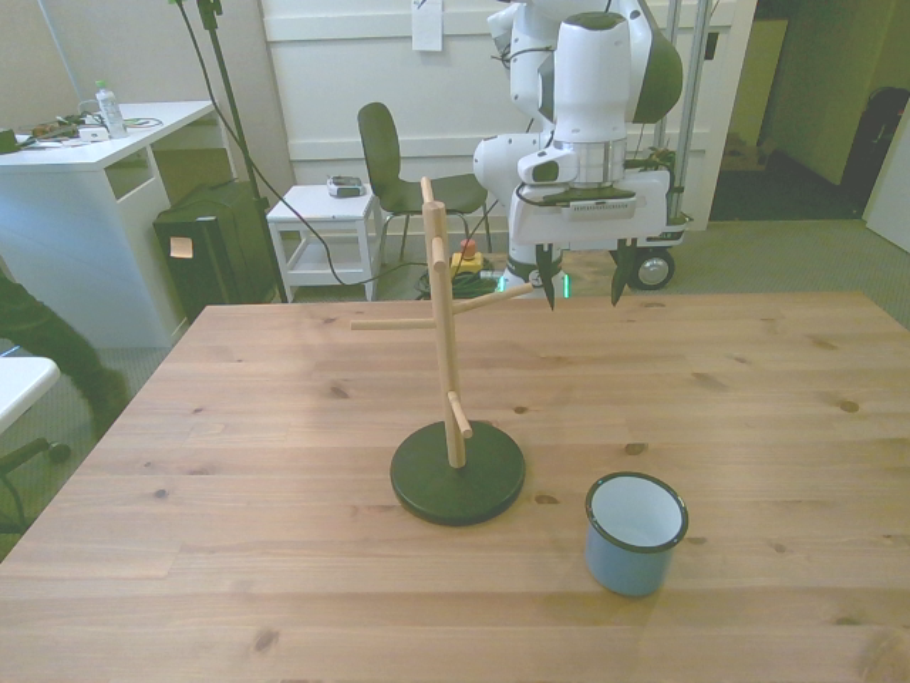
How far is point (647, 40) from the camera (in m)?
0.695
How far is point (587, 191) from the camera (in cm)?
67.1
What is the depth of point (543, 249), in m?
0.726
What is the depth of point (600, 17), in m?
0.597
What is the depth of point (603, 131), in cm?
62.9
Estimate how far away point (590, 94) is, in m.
0.609
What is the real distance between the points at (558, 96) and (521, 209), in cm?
13.5
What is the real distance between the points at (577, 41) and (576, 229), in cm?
21.3
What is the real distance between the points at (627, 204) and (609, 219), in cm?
2.9
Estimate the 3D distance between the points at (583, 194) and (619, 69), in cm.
13.9
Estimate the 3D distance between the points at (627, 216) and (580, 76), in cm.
18.2
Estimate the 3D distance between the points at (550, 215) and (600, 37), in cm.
20.0
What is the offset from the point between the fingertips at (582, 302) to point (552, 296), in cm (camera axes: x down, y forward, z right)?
-0.7, -1.7, -4.5
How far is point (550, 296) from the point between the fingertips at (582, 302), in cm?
5.0
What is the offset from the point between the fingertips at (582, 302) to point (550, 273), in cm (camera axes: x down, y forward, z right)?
-3.6, -3.2, -4.9
